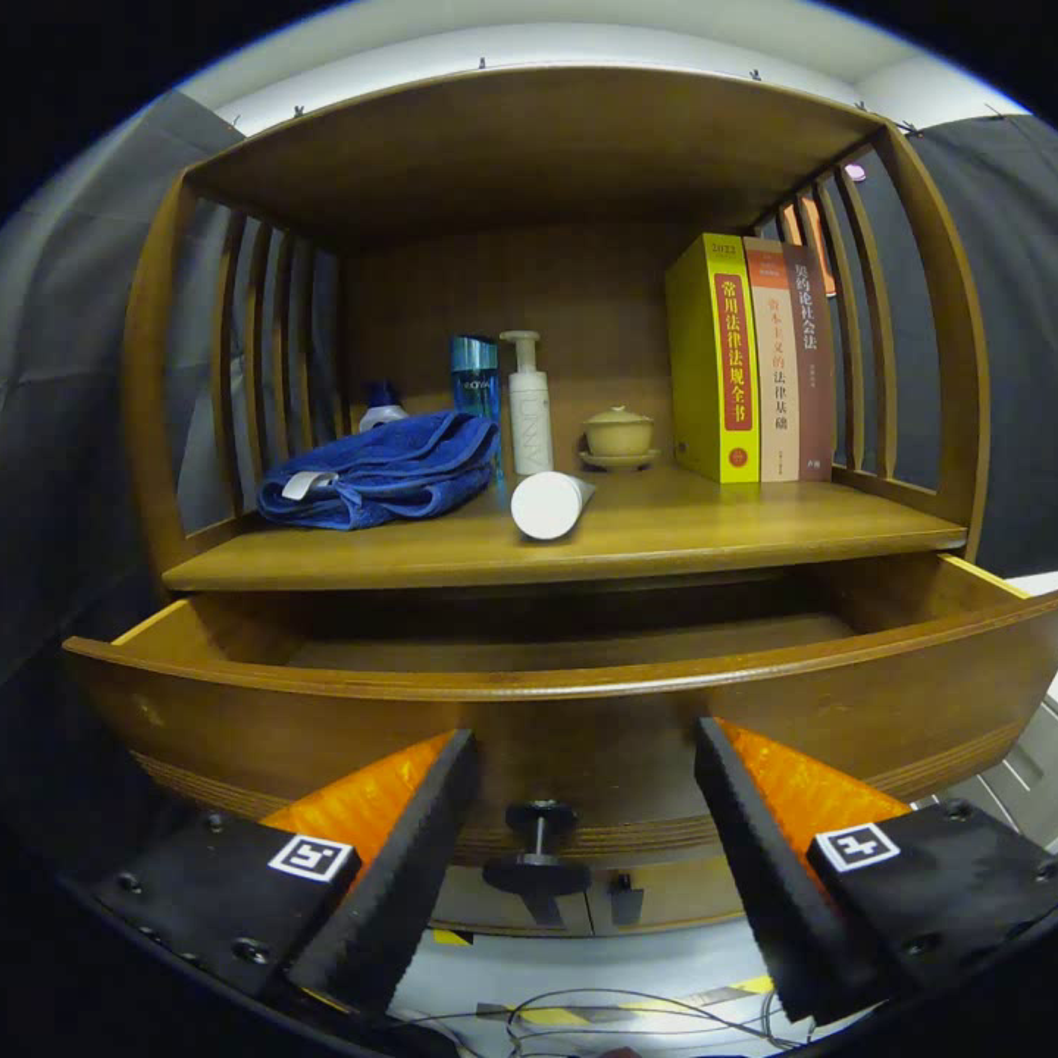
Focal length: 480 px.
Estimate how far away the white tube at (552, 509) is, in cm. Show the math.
Physical span ≈ 4.3 cm
Edge pixels: (512, 492), (579, 521)
Span in pixels = √((579 - 512)² + (521 - 492)²) = 73 px
Distance from the camera = focal length × physical span / span in pixels = 480 × 4.3 / 73 = 28.3 cm
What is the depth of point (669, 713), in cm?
15.0
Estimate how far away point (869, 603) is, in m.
0.353
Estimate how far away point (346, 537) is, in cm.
33.1
